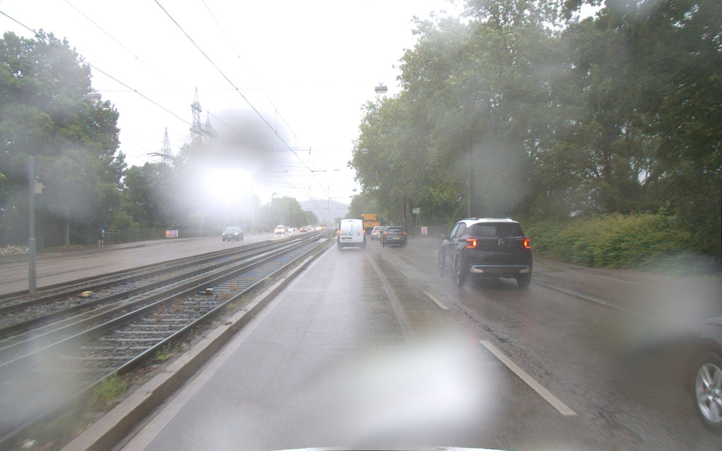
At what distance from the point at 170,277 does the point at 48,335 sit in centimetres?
1253

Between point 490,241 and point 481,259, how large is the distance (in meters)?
0.44

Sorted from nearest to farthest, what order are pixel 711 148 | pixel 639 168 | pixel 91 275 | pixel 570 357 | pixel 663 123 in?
pixel 570 357, pixel 711 148, pixel 663 123, pixel 91 275, pixel 639 168

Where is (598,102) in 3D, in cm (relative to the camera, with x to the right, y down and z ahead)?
(609, -300, 1599)

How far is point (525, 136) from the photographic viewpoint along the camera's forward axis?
32.2m

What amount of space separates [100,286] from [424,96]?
114 feet

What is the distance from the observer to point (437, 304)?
11673 millimetres

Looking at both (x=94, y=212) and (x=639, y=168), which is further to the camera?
(x=94, y=212)

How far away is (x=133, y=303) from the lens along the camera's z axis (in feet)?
43.2

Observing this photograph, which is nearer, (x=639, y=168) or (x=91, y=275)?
(x=91, y=275)

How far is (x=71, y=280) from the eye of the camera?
20233 millimetres

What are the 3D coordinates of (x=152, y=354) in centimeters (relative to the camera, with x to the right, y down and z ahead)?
(-281, 165, 796)

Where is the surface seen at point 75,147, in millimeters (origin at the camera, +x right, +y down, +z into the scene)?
(-21606, -5262, 45047)

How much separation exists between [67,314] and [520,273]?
9.60 meters

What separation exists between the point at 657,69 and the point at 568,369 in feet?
24.5

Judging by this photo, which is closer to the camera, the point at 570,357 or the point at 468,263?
the point at 570,357

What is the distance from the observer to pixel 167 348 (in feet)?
27.3

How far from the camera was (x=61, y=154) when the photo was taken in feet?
139

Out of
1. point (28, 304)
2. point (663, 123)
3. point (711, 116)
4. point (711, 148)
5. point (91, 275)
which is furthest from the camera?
point (91, 275)

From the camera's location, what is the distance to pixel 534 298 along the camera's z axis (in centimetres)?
1371

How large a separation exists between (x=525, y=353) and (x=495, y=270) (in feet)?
21.2

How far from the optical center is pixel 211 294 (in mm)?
15860

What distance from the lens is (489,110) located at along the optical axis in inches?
1560
